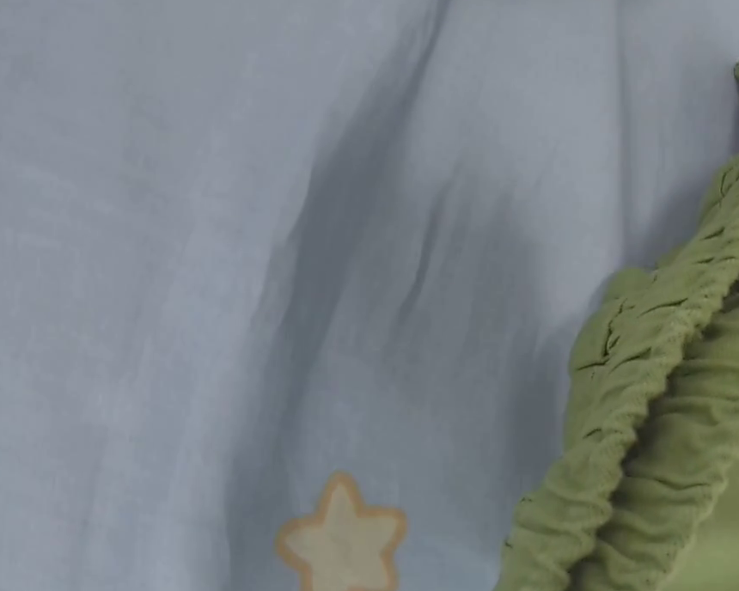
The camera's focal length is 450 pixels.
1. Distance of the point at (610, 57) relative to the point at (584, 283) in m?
0.095 metres
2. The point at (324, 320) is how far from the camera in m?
0.112 metres
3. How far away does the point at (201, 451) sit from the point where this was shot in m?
0.099 metres
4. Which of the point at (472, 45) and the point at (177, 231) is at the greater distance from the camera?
the point at (472, 45)
